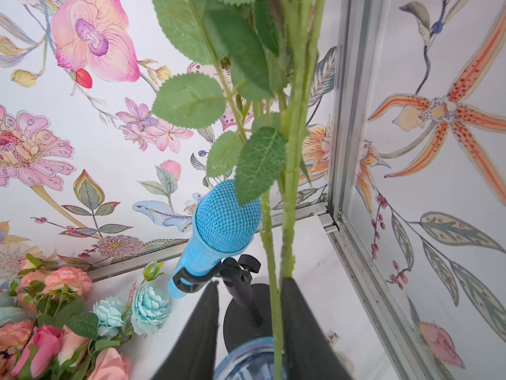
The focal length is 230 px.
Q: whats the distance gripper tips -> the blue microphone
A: That's about 63 mm.
